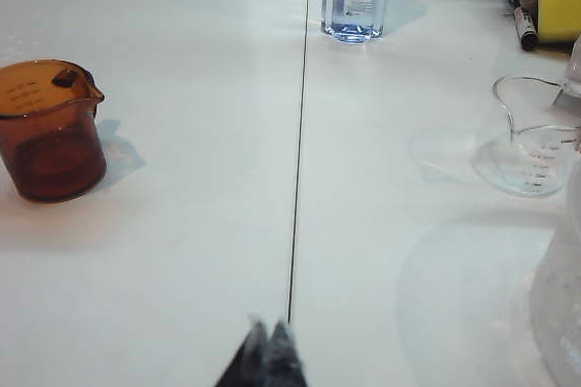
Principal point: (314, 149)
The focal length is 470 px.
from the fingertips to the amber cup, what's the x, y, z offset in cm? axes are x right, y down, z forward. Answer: (-13.6, -4.0, 14.7)
